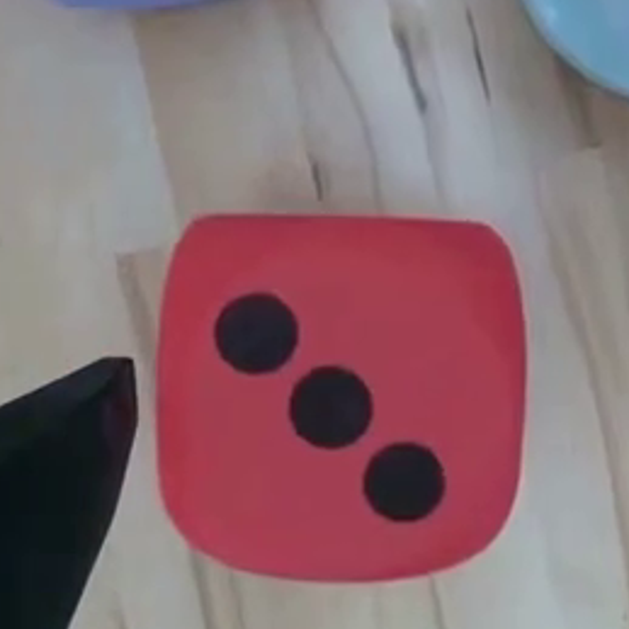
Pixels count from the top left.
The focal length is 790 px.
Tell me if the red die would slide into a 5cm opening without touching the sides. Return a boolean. False
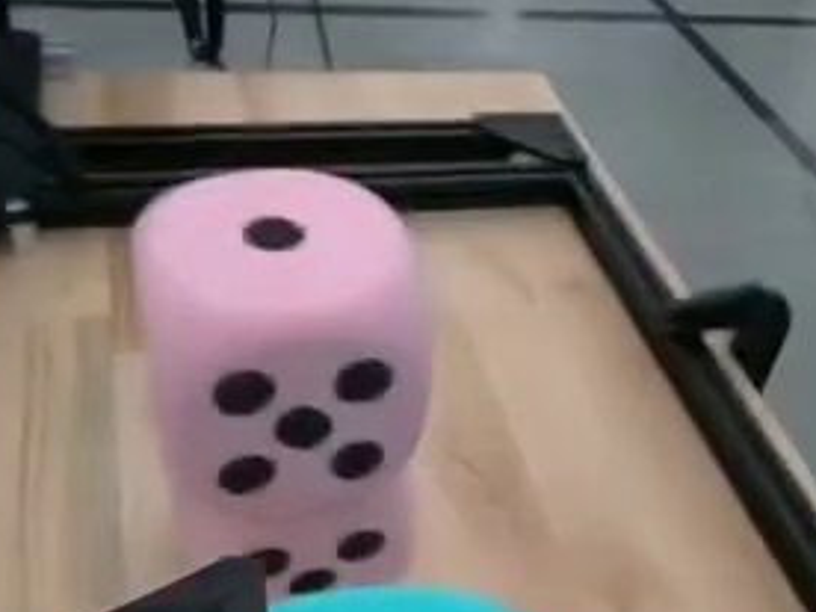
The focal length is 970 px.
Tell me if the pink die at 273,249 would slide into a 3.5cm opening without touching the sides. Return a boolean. False
